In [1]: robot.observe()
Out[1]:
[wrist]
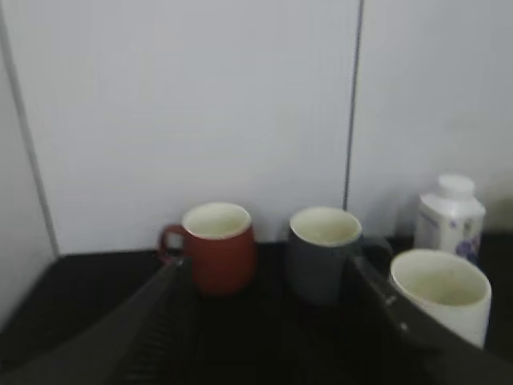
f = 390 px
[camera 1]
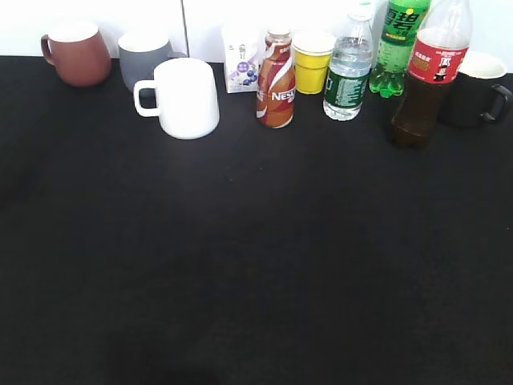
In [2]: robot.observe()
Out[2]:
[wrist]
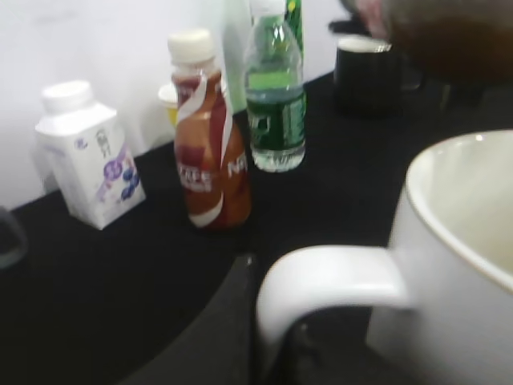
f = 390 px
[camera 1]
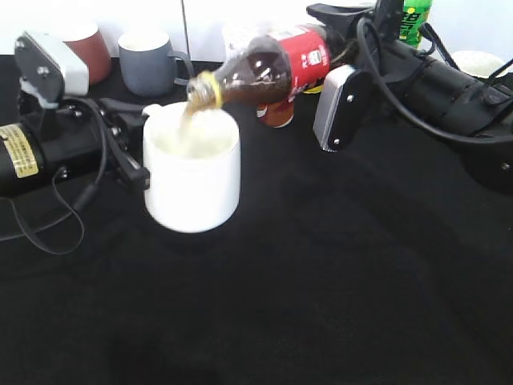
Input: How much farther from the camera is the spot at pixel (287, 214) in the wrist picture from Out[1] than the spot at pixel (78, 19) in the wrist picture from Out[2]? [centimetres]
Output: 15.9 cm
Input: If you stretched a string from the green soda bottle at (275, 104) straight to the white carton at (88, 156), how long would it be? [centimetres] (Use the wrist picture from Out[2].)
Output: around 17.2 cm
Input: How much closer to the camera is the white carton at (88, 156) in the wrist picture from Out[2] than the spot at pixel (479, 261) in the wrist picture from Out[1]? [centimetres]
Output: 17.8 cm
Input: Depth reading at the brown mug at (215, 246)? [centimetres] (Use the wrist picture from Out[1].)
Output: around 43.1 cm
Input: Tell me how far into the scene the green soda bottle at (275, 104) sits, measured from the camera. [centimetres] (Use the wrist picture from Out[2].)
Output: around 37.5 cm
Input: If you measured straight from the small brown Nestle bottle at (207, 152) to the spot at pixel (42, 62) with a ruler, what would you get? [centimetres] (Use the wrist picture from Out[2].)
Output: around 20.6 cm
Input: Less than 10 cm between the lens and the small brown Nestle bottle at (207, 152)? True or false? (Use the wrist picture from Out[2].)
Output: false
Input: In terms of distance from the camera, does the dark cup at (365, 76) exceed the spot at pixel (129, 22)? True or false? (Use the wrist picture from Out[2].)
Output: true
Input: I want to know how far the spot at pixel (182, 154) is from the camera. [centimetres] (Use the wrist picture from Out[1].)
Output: around 51.2 cm
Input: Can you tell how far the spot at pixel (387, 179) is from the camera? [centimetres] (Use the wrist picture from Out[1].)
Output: around 53.1 cm
